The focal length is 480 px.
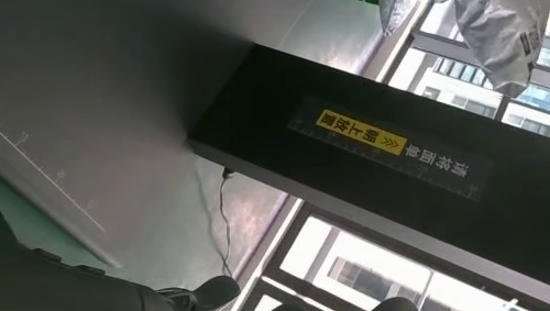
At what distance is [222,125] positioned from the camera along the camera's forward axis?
0.541m

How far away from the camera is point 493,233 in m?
0.425

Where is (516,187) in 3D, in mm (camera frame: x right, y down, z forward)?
(232, 31, 442)

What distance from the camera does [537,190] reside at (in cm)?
43.8

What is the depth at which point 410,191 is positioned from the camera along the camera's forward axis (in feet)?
1.509

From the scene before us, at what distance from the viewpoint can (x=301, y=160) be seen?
0.498 meters

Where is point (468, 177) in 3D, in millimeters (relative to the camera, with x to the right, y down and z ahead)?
(189, 22, 456)

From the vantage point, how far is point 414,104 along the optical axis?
20.10 inches

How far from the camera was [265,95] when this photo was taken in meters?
0.554

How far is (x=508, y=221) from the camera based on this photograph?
42.7 centimetres

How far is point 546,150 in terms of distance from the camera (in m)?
0.458
